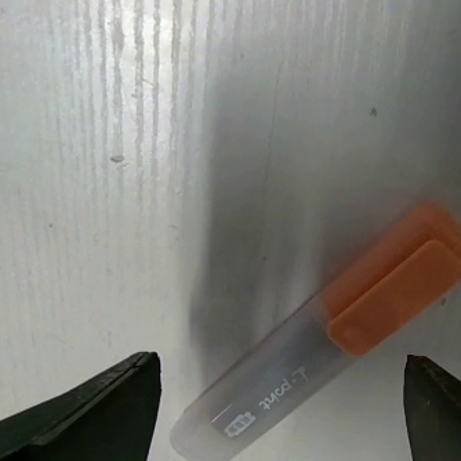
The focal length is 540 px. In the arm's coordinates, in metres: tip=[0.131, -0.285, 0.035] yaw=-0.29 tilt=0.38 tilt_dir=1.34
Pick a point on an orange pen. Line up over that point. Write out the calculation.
Orange pen: pixel (424, 253)
Spot straight below the gripper: (282, 339)
Offset right in the picture ≈ 0.038 m
Offset up in the picture ≈ 0.031 m
Picture right, in the arm's axes = (cos(yaw), sin(yaw)) = (cos(-0.29), sin(-0.29)) = (0.958, -0.286)
Picture up, in the arm's axes = (-sin(yaw), cos(yaw)) = (0.286, 0.958)
Move = offset right × picture right + offset up × picture up = 0.038 × (0.958, -0.286) + 0.031 × (0.286, 0.958) = (0.045, 0.019) m
Goal = tip + move = (0.131, -0.285) + (0.045, 0.019) = (0.176, -0.266) m
Length of the move = √(0.045² + 0.019²) = 0.049 m
Lined up to begin with (within 0.02 m)? 0.049 ≥ 0.02, so no
